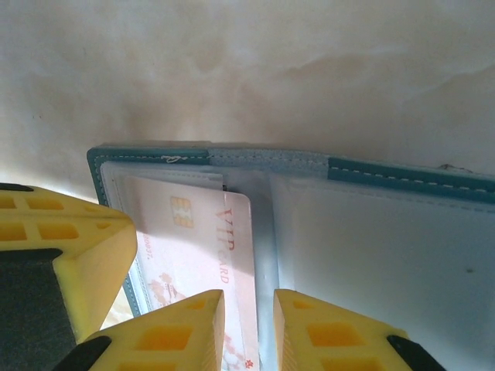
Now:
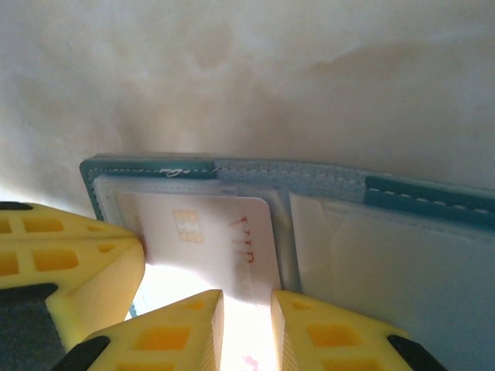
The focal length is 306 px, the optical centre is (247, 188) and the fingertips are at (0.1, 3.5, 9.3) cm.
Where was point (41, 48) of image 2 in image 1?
[58, 52]
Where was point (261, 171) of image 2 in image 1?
[247, 158]
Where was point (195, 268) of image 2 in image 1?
[184, 250]
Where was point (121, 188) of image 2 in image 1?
[125, 172]
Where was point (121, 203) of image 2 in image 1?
[125, 185]
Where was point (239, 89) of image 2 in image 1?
[230, 88]
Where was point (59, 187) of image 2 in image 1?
[64, 173]
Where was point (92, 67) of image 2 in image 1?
[104, 68]
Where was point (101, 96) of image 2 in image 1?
[111, 93]
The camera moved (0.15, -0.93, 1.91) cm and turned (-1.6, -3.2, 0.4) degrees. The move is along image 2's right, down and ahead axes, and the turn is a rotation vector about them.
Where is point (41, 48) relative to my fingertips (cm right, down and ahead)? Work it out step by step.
Same point in image 1: (58, 52)
Lens distortion: small
Without the rotation = (58, 52) rotated by (1.6, 3.2, -0.4) degrees = (78, 47)
Parallax in x = 78 − 41 = 37 px
Pixels from centre = 78 − 247 = -169 px
Depth = (focal length × move right − pixels from centre × move ahead) / parallax = (306 × 0.15 − (-169) × 1.91) / 37 = (45.9 − (-322.79)) / 37 = 368.69 / 37 = 10.0 cm
Right of the camera ≈ -6.8 cm
Down from the camera ≈ -4.7 cm
From the fingertips = (right, down, depth) − fingertips = (-6.8, -4.7, 10.0) − (0.1, 3.5, 9.3) = (-6.9, -8.2, 0.7) cm
Would the fingertips close on that exact spot? no
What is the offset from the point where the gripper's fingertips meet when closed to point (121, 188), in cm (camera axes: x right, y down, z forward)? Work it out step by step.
Same point in image 1: (125, 172)
Lens distortion: small
Without the rotation = (125, 172) rotated by (1.6, 3.2, -0.4) degrees = (144, 165)
Parallax in x = 144 − 121 = 23 px
Pixels from centre = 144 − 247 = -103 px
Depth = (focal length × move right − pixels from centre × move ahead) / parallax = (306 × 0.15 − (-103) × 1.91) / 23 = (45.9 − (-196.73)) / 23 = 242.63 / 23 = 10.5 cm
Right of the camera = (x − centre x) × depth / focal length = (121 − 247) × 10.5 / 306 = -4.3 cm
Down from the camera = (y − centre y) × depth / focal length = (188 − 188) × 10.5 / 306 = 0.0 cm
From the fingertips = (right, down, depth) − fingertips = (-4.3, 0.0, 10.5) − (0.1, 3.5, 9.3) = (-4.4, -3.5, 1.2) cm
Would the fingertips close on that exact spot? no
